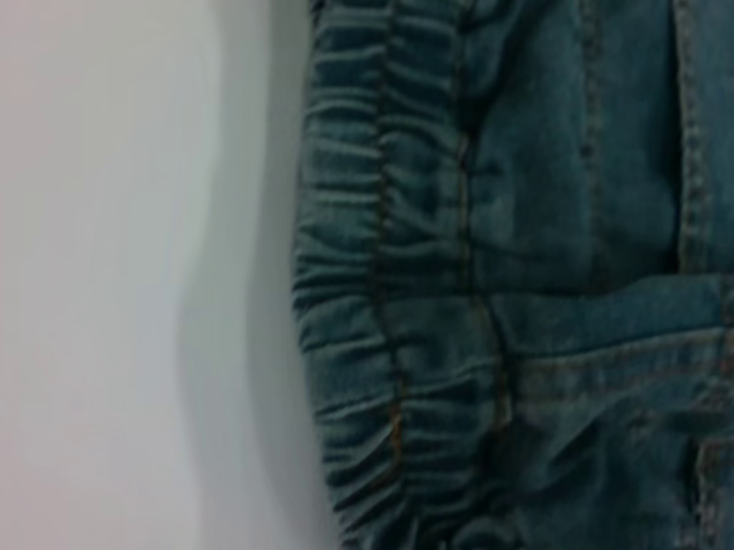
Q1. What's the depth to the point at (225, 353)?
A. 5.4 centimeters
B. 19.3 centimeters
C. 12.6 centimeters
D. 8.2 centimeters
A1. B.

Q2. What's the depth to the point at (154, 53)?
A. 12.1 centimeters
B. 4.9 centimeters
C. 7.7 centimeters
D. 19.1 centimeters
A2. D.

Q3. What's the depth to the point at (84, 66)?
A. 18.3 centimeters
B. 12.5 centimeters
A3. A.

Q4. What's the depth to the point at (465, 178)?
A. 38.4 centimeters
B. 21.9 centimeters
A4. B.

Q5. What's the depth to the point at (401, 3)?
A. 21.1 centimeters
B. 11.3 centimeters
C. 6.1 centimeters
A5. A.

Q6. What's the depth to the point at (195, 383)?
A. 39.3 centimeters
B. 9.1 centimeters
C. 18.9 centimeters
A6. C.

